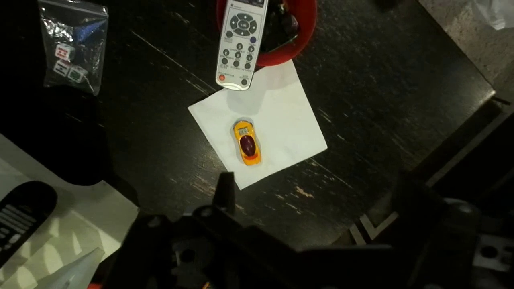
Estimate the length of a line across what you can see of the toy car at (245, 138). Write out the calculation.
Actual span ≈ 7.2 cm
Edges: (241, 121), (253, 164)
Apparent span = √((253 - 241)² + (164 - 121)²) = 45 px
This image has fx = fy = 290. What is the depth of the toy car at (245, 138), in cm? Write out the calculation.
Depth = focal length · actual span / apparent span = 290 · 7.2 / 45 = 46.4 cm
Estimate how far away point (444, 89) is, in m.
0.457
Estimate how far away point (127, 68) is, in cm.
40.5
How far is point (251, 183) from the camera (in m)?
0.501
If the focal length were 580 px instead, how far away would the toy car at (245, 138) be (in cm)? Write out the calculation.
Depth = focal length · actual span / apparent span = 580 · 7.2 / 45 = 92.8 cm
